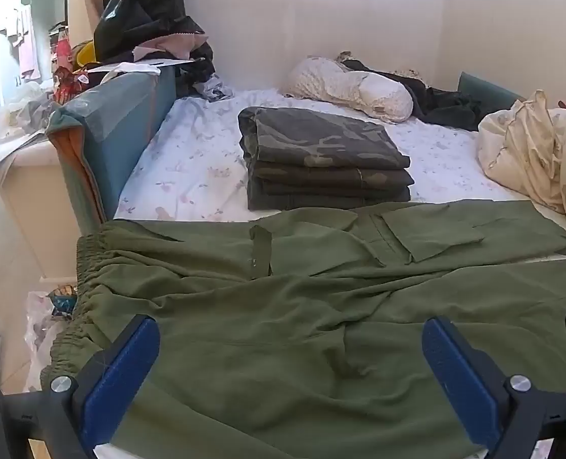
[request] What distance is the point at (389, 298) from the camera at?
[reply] Roughly 14.7 inches.
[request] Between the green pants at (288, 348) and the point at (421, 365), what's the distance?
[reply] Roughly 5.8 inches.
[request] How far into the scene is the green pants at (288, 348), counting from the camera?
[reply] Roughly 11.9 inches.
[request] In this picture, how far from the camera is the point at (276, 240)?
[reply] Roughly 17.6 inches.
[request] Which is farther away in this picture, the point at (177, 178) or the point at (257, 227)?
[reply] The point at (177, 178).
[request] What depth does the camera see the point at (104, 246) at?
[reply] Roughly 15.7 inches.
